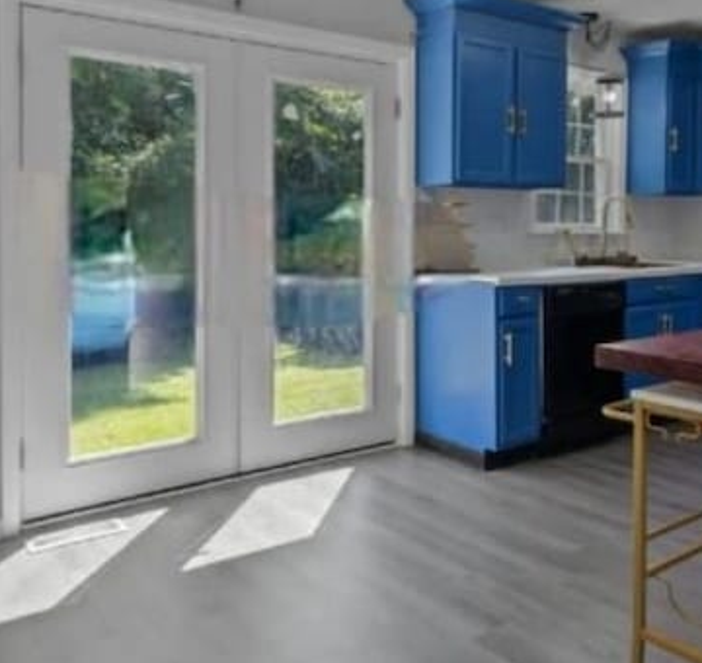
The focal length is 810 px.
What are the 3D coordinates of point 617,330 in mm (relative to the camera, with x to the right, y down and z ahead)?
(1431, -2, 4235)

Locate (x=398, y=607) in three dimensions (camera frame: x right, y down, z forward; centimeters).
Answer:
(15, 82, 254)

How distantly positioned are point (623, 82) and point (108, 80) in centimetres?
332

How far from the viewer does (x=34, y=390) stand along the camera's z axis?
3.23 m

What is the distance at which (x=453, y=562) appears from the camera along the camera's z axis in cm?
283

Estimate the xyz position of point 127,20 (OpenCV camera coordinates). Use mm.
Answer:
(-882, -1237, 3202)

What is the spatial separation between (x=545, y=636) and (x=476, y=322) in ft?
5.84

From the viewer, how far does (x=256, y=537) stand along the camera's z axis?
3.11m

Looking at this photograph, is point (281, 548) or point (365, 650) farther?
point (281, 548)

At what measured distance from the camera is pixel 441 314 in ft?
13.4

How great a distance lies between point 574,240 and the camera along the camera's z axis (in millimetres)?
4951

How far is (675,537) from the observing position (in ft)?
9.63

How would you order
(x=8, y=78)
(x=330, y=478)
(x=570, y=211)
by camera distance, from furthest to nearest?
(x=570, y=211), (x=330, y=478), (x=8, y=78)

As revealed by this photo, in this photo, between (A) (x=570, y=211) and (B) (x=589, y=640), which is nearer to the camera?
(B) (x=589, y=640)

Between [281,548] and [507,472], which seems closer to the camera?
[281,548]

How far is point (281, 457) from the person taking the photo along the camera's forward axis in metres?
3.88

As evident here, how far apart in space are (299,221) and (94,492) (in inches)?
54.9

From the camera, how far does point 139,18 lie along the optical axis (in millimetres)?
3211

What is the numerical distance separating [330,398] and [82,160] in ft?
5.16

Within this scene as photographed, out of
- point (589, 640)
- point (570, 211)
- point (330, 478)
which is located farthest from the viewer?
point (570, 211)

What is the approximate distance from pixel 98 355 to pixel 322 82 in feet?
5.10

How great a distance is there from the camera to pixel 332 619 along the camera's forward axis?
2499mm

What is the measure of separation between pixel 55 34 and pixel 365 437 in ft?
7.50
